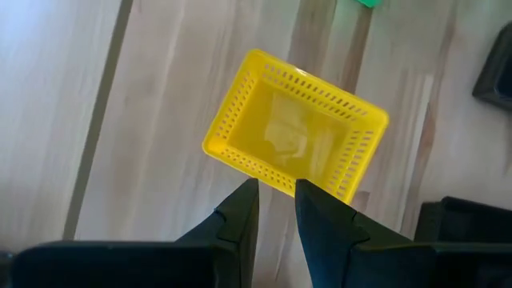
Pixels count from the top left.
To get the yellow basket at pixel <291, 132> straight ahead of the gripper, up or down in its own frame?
Down.
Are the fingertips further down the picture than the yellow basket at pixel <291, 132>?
Yes.
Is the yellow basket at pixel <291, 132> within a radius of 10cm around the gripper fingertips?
No.
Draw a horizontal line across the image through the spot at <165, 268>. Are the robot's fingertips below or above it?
Above.
